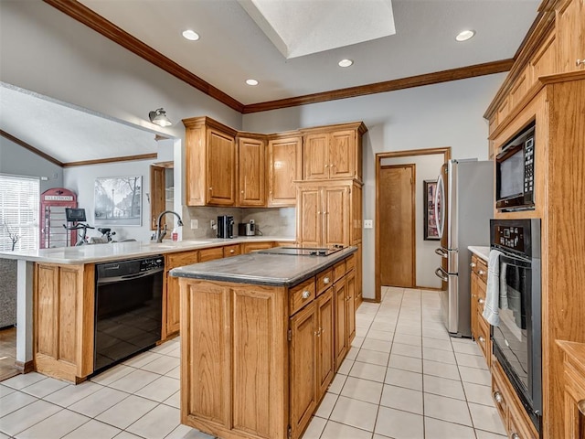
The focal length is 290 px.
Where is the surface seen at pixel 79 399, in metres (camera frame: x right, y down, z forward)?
(-1.39, 1.18, 1.92)

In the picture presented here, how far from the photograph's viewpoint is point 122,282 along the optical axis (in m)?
2.34

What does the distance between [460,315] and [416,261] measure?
2.14 m

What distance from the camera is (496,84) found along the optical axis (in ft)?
11.7

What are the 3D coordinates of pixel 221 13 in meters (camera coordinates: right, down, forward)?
(-0.64, -1.85, 2.63)

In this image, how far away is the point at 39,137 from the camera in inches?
257

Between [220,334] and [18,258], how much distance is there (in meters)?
1.88

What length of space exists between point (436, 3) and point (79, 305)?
369cm

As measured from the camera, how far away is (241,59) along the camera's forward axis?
3438 millimetres

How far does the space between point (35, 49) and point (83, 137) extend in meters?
4.65

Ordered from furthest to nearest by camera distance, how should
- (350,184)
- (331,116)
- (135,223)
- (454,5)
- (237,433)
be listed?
(135,223)
(331,116)
(350,184)
(454,5)
(237,433)

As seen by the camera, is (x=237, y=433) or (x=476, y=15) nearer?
(x=237, y=433)

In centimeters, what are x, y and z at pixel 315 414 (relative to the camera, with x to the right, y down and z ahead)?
(14, 117, 176)

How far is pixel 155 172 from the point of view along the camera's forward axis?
6309 millimetres

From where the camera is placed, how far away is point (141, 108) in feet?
10.3

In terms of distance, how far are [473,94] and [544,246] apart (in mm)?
3351

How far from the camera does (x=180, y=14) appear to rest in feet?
8.64

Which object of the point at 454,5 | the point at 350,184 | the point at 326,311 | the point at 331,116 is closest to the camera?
the point at 326,311

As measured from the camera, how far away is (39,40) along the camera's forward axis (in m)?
2.31

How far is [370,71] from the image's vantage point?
3.75m

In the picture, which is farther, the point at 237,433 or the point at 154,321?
the point at 154,321

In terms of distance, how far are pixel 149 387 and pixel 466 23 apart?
4.11 m
